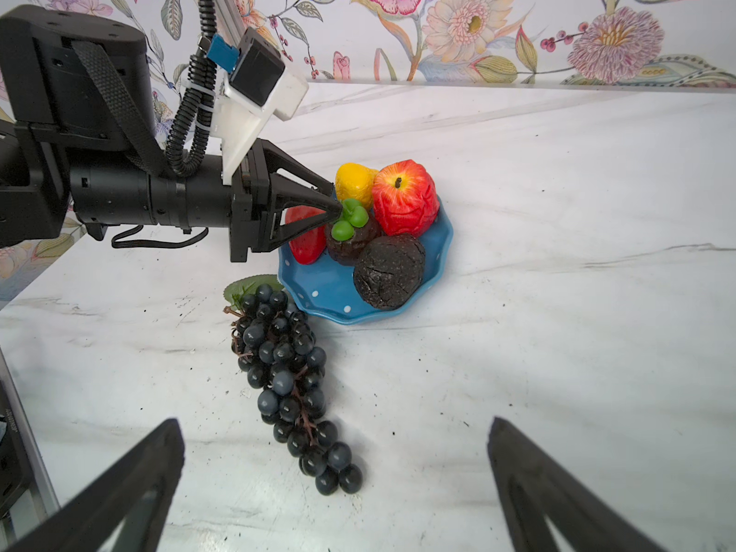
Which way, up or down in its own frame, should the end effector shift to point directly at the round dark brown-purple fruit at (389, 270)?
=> Shift down.
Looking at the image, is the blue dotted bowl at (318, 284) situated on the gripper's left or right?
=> Left, as far as I can tell.
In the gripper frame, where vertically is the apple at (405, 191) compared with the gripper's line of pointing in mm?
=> Approximately 15 mm up.
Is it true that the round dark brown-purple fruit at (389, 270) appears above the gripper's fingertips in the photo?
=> Yes.
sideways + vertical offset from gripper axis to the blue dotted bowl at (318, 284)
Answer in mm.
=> It's 21 mm left and 85 mm down in the gripper's frame.
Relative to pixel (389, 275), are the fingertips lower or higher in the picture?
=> In the picture, the fingertips appear lower than pixel (389, 275).
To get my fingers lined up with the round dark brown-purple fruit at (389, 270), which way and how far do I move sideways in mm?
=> From here, 45 mm right.
